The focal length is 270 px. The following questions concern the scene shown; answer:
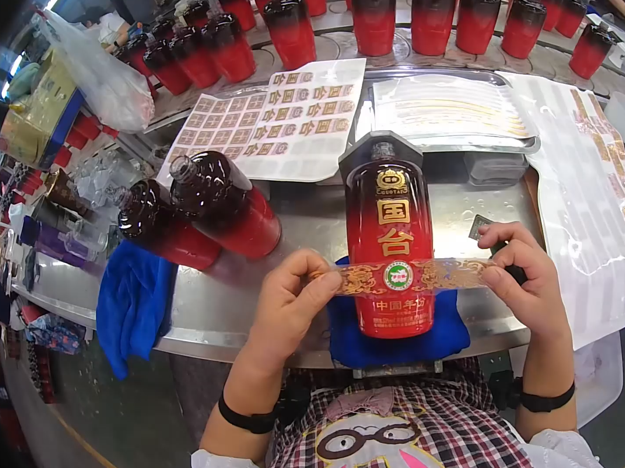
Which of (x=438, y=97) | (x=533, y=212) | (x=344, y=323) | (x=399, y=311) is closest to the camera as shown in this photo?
(x=399, y=311)

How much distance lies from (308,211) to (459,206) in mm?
219

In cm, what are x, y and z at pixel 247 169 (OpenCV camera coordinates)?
(-9.3, -8.9, 36.5)

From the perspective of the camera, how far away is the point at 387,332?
236 millimetres

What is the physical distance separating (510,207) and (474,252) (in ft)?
0.322

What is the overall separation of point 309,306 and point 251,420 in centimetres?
17.0

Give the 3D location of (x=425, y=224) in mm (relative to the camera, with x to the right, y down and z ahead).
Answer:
(106, -9, 239)

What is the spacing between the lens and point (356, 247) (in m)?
0.250

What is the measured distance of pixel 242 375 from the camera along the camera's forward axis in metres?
0.237

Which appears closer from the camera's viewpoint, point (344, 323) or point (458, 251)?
point (344, 323)

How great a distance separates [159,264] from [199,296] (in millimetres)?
104

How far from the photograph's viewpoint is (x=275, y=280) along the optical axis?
0.235 m

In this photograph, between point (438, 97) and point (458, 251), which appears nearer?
point (458, 251)

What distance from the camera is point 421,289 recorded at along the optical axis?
0.704 ft

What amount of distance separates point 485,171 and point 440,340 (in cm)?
23.9

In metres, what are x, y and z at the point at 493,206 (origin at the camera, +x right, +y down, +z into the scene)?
(0.259, -0.042, 0.326)

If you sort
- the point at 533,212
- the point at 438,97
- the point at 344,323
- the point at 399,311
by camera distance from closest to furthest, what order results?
the point at 399,311 → the point at 344,323 → the point at 533,212 → the point at 438,97

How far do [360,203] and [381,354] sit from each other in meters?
0.158

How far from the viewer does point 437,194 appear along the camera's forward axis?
0.353 meters

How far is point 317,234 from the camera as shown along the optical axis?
14.98 inches

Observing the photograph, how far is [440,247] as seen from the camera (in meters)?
0.332

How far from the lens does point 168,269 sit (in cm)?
41.7
